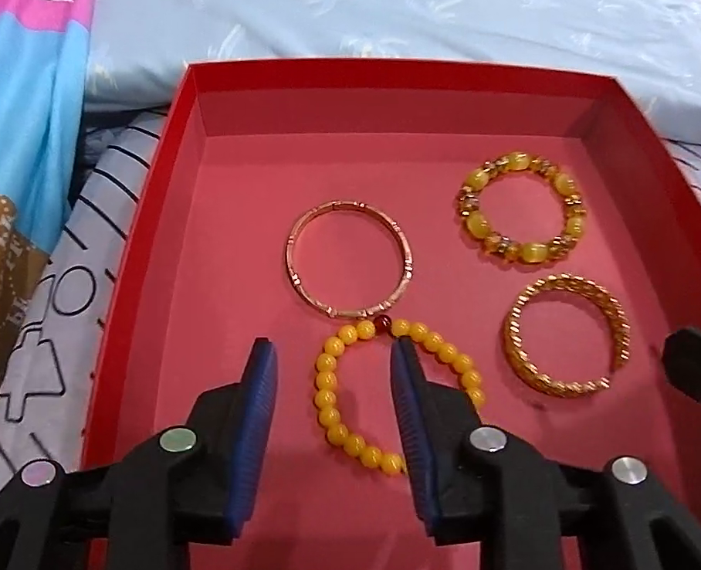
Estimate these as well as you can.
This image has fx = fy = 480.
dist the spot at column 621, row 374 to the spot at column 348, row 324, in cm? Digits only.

12

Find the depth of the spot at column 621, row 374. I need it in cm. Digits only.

18

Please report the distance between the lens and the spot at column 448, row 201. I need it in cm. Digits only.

23

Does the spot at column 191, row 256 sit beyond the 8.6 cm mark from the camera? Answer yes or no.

Yes.

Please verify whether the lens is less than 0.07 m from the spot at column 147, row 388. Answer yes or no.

No.

